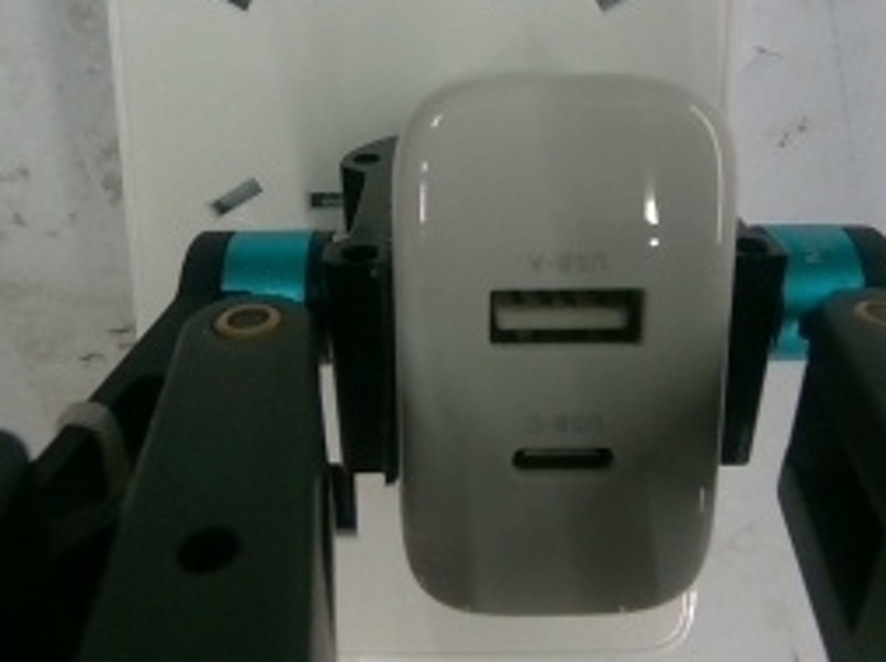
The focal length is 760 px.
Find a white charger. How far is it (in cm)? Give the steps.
Position in the image: (565, 348)
Edge pixels: (563, 78), (563, 614)
Size in pixels = 614 − 78 = 536 px
Actual size ≈ 6.0 cm
Depth = focal length × actual size / size in pixels = 760 × 6.0 / 536 = 8.5 cm
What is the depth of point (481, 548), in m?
0.09
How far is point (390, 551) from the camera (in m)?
0.11
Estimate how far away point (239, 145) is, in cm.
10.5
